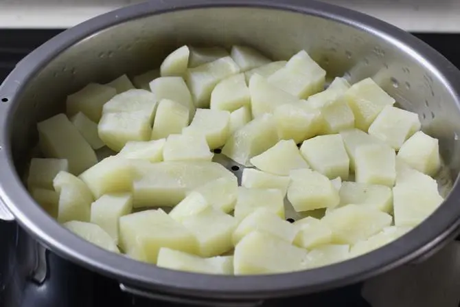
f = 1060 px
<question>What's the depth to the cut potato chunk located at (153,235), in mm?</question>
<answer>About 576 mm.</answer>
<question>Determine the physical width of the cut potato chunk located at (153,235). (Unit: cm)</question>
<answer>About 2.9 cm.</answer>
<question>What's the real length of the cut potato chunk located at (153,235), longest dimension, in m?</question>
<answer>About 0.042 m.</answer>
